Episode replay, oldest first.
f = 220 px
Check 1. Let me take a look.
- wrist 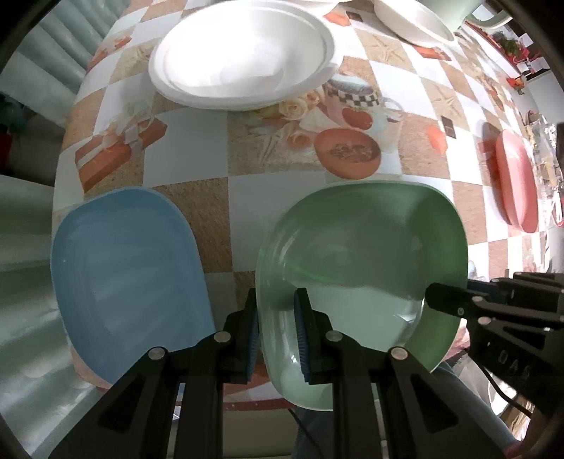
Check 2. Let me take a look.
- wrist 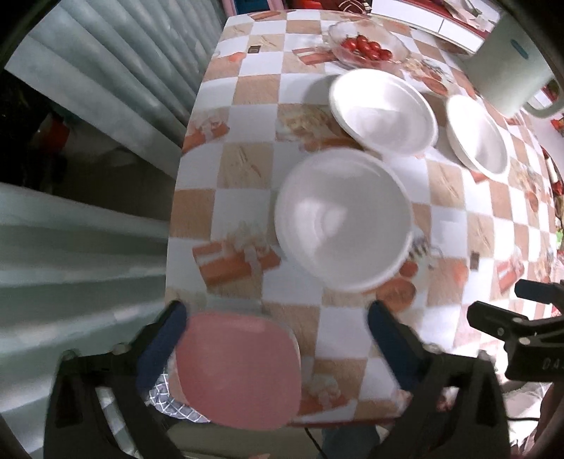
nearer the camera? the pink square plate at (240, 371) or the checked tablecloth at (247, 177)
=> The pink square plate
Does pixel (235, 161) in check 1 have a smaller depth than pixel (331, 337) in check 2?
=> Yes
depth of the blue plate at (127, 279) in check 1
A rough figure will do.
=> Around 12 cm
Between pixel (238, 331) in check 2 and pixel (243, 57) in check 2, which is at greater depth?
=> Pixel (243, 57) in check 2
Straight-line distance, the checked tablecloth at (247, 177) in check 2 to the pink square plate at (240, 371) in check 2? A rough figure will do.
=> Around 21 cm
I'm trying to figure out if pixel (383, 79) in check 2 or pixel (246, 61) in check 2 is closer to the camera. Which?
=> Pixel (383, 79) in check 2
